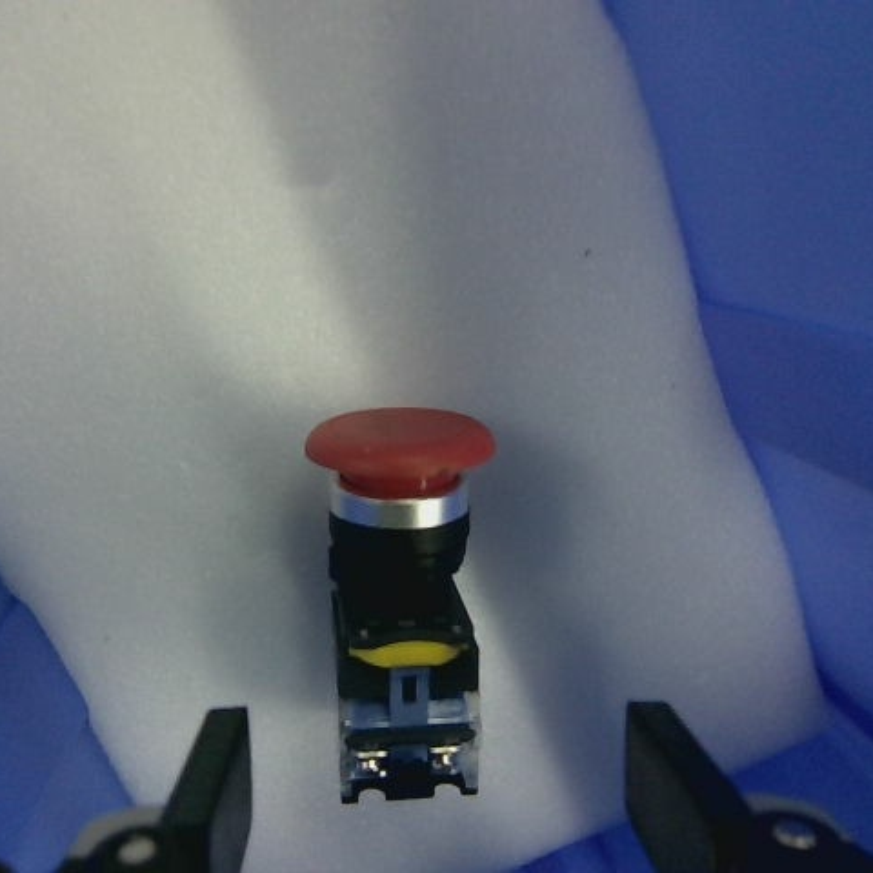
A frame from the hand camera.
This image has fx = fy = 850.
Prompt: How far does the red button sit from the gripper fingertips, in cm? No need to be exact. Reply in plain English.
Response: approx 4 centimeters

